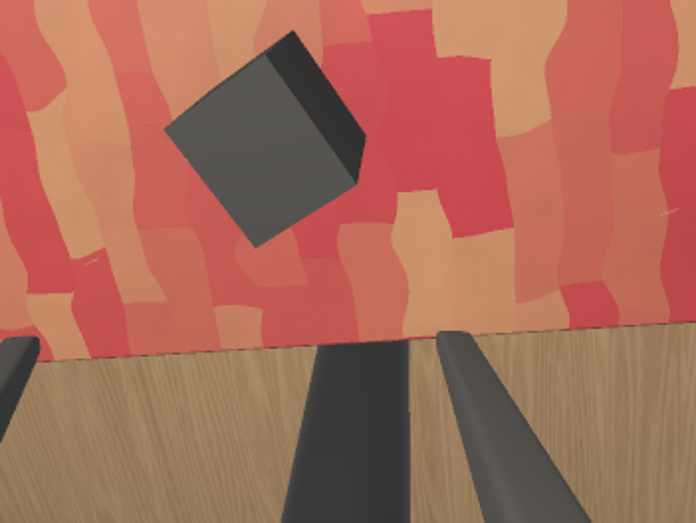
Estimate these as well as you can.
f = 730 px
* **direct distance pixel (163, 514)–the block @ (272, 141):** 139.0 cm.
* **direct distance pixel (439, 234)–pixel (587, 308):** 7.2 cm.
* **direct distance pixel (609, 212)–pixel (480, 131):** 6.3 cm.
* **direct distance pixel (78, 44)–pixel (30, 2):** 2.4 cm.
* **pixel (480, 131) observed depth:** 29.2 cm.
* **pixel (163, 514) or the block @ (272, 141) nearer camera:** The block @ (272, 141).
